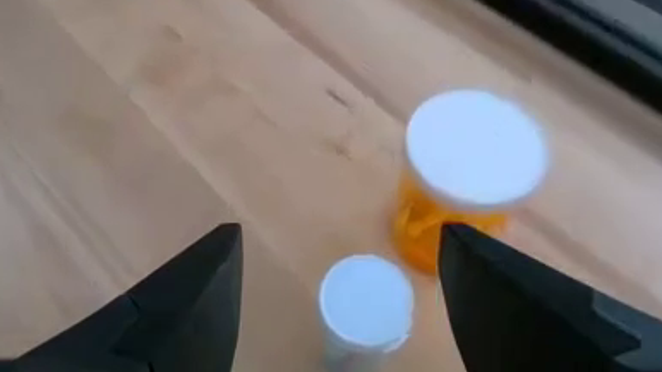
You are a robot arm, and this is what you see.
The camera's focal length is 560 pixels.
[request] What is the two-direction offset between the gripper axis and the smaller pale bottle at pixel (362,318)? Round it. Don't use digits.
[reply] one centimetre to the right; four centimetres down
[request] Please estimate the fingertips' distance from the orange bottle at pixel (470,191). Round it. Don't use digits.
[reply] seven centimetres
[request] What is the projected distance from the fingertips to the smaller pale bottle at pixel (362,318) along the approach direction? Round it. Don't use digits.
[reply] three centimetres
